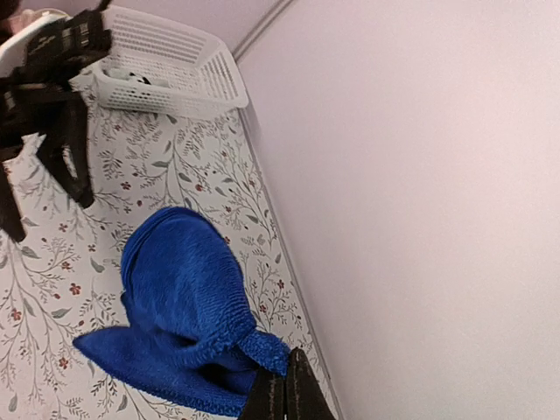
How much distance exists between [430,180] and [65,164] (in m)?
0.503

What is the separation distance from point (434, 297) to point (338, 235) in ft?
0.733

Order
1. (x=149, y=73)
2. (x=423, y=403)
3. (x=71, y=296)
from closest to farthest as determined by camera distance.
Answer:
1. (x=71, y=296)
2. (x=423, y=403)
3. (x=149, y=73)

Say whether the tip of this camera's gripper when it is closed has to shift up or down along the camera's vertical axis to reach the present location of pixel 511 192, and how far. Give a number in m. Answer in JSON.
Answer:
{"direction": "up", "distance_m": 0.077}

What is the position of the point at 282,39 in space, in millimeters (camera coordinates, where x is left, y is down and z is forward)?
(-2, -442, 700)

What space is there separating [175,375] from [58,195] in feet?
1.282

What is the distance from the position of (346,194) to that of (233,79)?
1.224ft

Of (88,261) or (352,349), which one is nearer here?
(88,261)

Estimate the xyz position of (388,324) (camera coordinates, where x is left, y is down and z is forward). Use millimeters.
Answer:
(-199, 215, 499)

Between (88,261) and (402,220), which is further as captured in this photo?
(402,220)

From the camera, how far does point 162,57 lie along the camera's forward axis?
645 mm

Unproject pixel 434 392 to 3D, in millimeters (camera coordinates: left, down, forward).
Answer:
(-278, 335, 421)

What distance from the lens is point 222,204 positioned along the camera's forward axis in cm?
59.3

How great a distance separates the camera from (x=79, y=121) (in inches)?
7.33

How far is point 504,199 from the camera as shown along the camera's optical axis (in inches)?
14.62

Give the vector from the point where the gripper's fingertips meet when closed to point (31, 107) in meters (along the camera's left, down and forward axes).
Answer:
(0.178, -0.124, 0.058)

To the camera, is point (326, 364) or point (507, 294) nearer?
point (507, 294)

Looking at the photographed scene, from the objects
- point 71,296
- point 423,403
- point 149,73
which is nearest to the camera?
point 71,296

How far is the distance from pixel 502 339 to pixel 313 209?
0.446 meters

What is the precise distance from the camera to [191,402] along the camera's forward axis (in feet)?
0.389

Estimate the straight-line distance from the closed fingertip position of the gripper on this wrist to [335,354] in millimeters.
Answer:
555

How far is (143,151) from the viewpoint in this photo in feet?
1.694

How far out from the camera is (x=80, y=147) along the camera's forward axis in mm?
186

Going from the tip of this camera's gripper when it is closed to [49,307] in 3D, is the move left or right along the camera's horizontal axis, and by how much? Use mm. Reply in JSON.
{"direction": "left", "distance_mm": 309}

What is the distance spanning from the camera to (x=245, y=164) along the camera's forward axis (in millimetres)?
696

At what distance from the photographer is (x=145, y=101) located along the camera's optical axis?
0.508 metres

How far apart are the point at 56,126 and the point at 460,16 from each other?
61.8 centimetres
